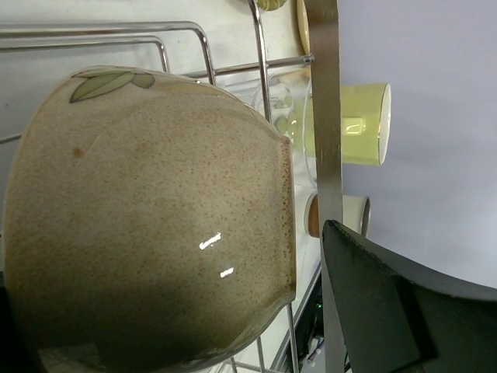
In the photo, does the dish rack at (25, 38) lie right or left of the beige bowl at (149, 242)?
A) left B) right
A)
Is the dish rack at (25, 38) down or up from the beige bowl at (149, 242) as it appears in the image?
A) up B) down
A)
What is the depth of the beige bowl at (149, 242) relative to the dish rack at (25, 38), as seen from the camera: farther or closer?
A) closer B) farther
A)
